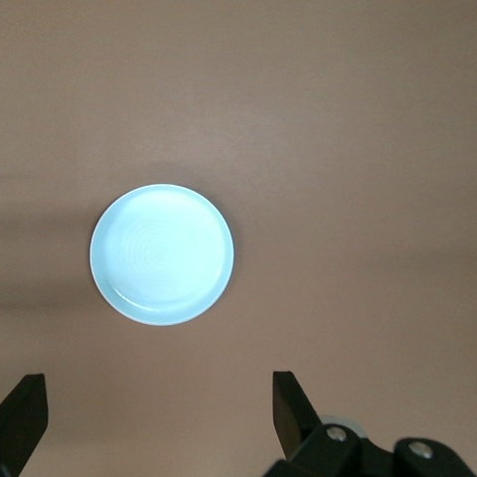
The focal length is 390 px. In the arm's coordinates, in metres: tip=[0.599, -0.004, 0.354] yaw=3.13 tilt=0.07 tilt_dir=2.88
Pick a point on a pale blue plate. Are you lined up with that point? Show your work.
Pale blue plate: pixel (161, 247)
Where the gripper would land: (157, 250)
Gap right in the image ≈ 0.006 m
Gap up in the image ≈ 0.003 m
Image right, in the arm's axes = (cos(yaw), sin(yaw)) = (cos(3.13), sin(3.13)) = (-1.000, 0.012)
Image up, in the arm's axes = (-sin(yaw), cos(yaw)) = (-0.012, -1.000)
Move = gap right × image right + gap up × image up = 0.006 × (-1.000, 0.012) + 0.003 × (-0.012, -1.000) = (-0.006, -0.003) m
Target = tip + move = (0.599, -0.004) + (-0.006, -0.003) = (0.593, -0.007) m
Distance to move = √((-0.006)² + (-0.003)²) = 0.007 m
Lined up (within 0.02 m)? 0.007 < 0.02, so yes
